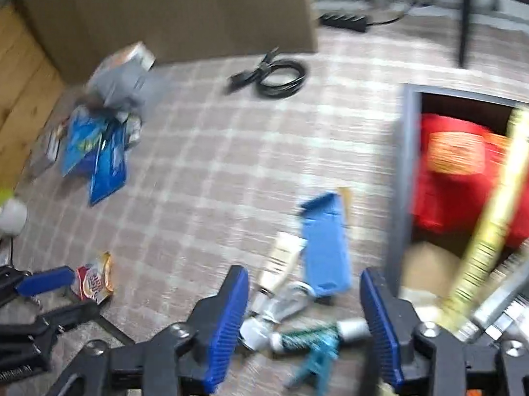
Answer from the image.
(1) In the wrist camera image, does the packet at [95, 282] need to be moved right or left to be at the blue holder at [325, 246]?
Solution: Right.
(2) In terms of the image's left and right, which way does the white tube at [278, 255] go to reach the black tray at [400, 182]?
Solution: Right.
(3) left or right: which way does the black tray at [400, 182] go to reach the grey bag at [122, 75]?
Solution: Left.
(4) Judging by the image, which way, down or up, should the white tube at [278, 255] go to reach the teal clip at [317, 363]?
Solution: Down.
